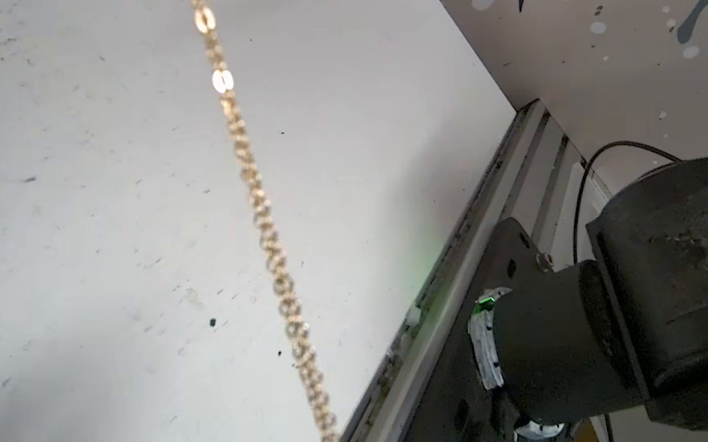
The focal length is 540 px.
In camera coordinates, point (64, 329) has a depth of 15.6 centimeters.
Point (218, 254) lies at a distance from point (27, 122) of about 7.6 centimeters.
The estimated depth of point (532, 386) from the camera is 25.9 centimeters.
